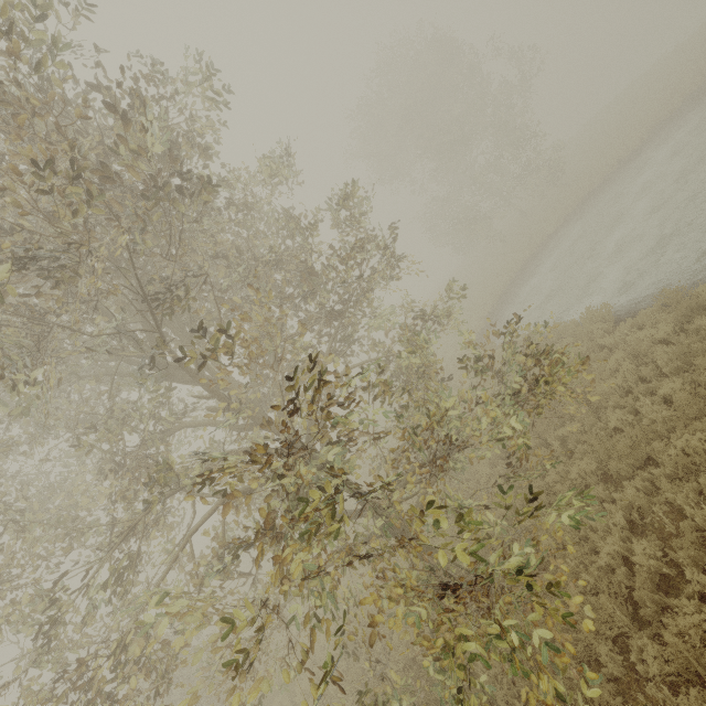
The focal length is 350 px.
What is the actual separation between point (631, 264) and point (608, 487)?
33.3ft

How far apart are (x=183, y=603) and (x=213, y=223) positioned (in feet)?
21.2

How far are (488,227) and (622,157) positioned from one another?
877 cm

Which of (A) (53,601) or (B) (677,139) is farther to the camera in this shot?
(B) (677,139)

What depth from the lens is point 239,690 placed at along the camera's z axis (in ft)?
8.79

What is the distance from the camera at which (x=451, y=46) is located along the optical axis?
23.7m

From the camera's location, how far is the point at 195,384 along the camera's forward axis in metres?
8.03

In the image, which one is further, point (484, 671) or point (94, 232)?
point (484, 671)

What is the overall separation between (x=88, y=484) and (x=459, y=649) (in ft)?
24.9

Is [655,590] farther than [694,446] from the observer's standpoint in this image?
No

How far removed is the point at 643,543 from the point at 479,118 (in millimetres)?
30195

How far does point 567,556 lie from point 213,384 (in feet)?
23.8

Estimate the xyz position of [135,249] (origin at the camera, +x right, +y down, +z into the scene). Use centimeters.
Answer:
(-287, -136, 465)

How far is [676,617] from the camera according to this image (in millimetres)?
5242

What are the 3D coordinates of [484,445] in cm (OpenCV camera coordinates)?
(269, 188, 721)

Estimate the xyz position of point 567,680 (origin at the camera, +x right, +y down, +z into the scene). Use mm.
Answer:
(3438, 5241, 5656)

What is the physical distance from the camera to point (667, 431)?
24.7 feet

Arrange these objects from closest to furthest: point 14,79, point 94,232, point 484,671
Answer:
1. point 14,79
2. point 94,232
3. point 484,671

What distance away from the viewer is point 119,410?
6852 millimetres

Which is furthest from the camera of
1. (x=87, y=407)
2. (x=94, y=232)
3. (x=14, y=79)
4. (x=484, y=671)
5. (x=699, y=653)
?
(x=87, y=407)

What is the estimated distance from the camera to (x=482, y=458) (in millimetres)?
5219

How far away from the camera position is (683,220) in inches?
510

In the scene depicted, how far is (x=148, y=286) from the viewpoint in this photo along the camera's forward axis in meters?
4.70
